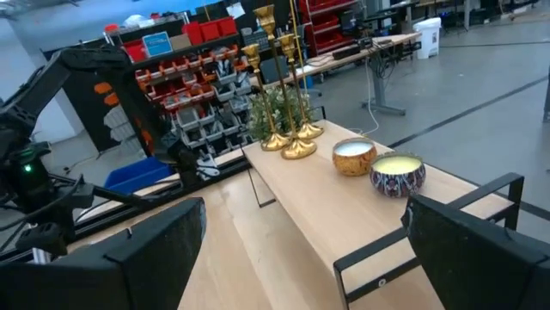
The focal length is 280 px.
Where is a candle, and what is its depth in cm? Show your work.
Pixel: (394, 164)
Endpoints: (373, 165), (419, 165)
Size in pixels = 419 − 373 = 46 px
Real size ≈ 5.1 cm
Distance from the camera = focal length × real size ÷ size in pixels = 280 × 5.1 ÷ 46 = 31.0 cm
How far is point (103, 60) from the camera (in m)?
0.587
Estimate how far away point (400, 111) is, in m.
3.070
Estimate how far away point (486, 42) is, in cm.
484.3
